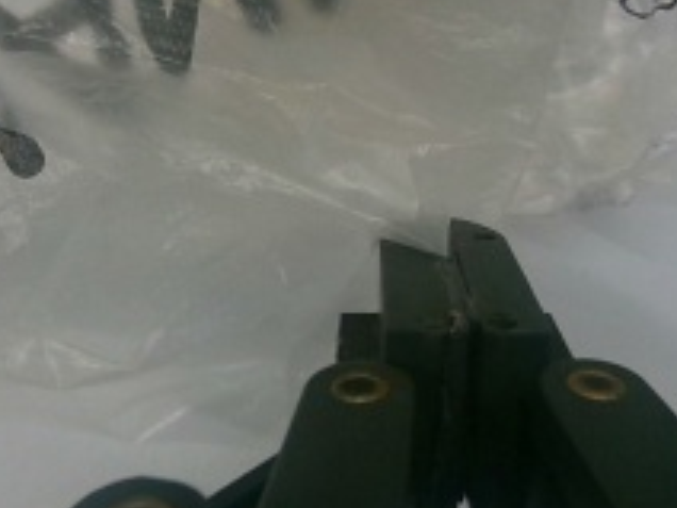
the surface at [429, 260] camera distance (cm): 10.6
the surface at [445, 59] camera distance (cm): 16.1
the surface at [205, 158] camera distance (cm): 15.9
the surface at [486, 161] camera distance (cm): 15.8
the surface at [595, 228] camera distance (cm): 16.4
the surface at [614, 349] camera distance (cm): 15.7
